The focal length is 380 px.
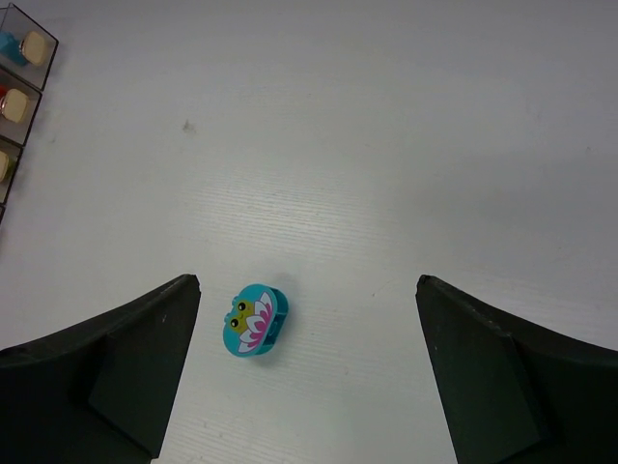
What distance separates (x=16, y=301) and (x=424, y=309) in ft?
1.55

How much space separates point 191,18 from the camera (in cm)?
45.8

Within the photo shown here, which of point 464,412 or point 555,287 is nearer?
point 464,412

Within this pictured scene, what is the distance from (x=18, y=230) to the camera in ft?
1.48

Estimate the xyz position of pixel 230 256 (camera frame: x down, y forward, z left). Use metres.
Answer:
(0.025, 0.370, 0.073)

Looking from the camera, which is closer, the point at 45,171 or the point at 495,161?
the point at 495,161

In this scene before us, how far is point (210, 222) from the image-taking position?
15.14 inches

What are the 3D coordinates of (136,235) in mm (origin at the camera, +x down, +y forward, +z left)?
(5, 405, 181)

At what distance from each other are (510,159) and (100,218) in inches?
16.49

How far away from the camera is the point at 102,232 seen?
0.42 meters

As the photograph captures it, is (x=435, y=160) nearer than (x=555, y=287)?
No

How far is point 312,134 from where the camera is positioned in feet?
1.24

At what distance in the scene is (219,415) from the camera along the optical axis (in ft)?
1.10

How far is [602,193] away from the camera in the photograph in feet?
0.98

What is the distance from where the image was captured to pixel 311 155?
0.37 m

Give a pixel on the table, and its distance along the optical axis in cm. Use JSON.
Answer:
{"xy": [386, 145], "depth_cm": 35.5}

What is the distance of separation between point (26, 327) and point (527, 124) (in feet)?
1.79

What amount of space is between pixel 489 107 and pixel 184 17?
368 mm
